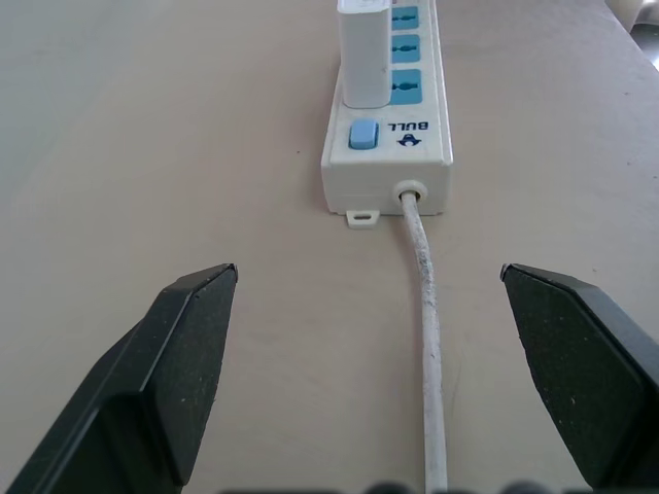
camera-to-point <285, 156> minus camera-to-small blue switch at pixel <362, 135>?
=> ~0.059 metres
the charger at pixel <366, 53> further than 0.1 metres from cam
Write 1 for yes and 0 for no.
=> 1
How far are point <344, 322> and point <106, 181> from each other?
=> ~0.187 metres
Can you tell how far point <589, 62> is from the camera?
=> ~0.263 metres
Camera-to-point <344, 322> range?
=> ~0.172 metres
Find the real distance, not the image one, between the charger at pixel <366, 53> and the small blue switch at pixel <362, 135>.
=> ~0.037 metres
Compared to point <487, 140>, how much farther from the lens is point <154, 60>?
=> ~0.124 metres
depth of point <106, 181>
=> ~0.257 metres
